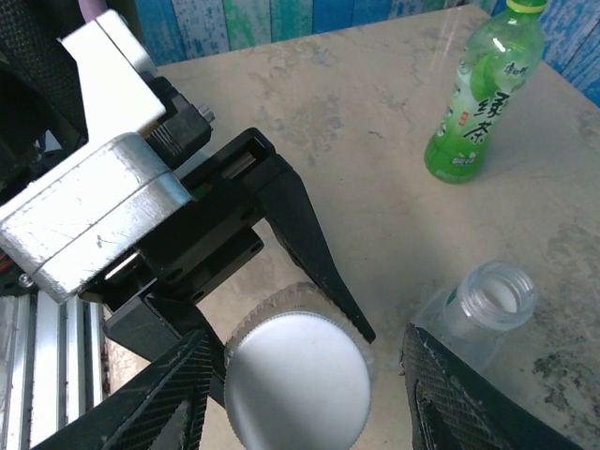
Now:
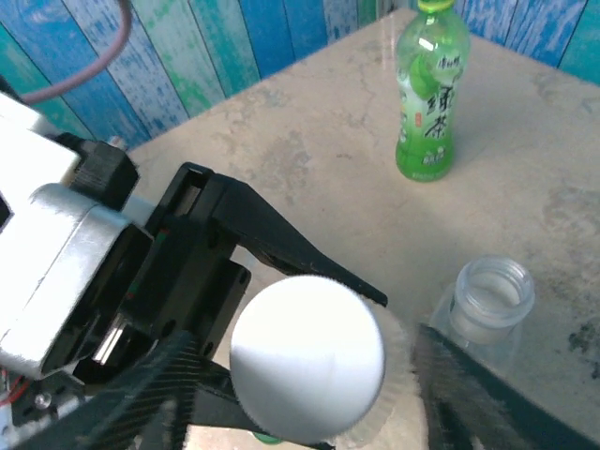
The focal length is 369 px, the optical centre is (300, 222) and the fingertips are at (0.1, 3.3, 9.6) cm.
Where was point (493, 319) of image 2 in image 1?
[488, 319]
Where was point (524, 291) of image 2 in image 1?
[525, 303]
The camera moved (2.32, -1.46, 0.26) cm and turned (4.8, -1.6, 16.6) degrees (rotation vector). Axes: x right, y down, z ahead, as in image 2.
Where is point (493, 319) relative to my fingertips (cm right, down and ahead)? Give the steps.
In image 1: (488, 319)
Lens distortion: small
Corrected for the turn = (488, 319) rotated by (-4.8, 1.6, -16.6) degrees = (530, 292)
Shift in x = 530 - 493 = 37 px
Pixels from centre = 530 - 300 = 230 px
Depth = (focal length × move right - pixels from centre × move ahead) / shift = (369 × 2.32 - 230 × 0.26) / 37 = (856.08 - 59.8) / 37 = 796.28 / 37 = 21.5 cm
Right of the camera ≈ 11.4 cm
Down from the camera ≈ 5.7 cm
From the fingertips = (right, down, depth) - fingertips = (11.4, 5.7, 21.5) - (0.1, 3.3, 9.6) = (11.3, 2.4, 11.9) cm
Would closing now pinch that exact spot? no
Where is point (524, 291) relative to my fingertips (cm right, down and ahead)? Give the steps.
In image 1: (525, 303)
Lens distortion: small
Corrected for the turn = (525, 303) rotated by (-4.8, 1.6, -16.6) degrees = (562, 265)
Shift in x = 562 - 524 = 38 px
Pixels from centre = 562 - 300 = 262 px
Depth = (focal length × move right - pixels from centre × move ahead) / shift = (369 × 2.32 - 262 × 0.26) / 38 = (856.08 - 68.12) / 38 = 787.96 / 38 = 20.7 cm
Right of the camera ≈ 12.8 cm
Down from the camera ≈ 3.9 cm
From the fingertips = (right, down, depth) - fingertips = (12.8, 3.9, 20.7) - (0.1, 3.3, 9.6) = (12.7, 0.6, 11.1) cm
Would closing now pinch that exact spot? no
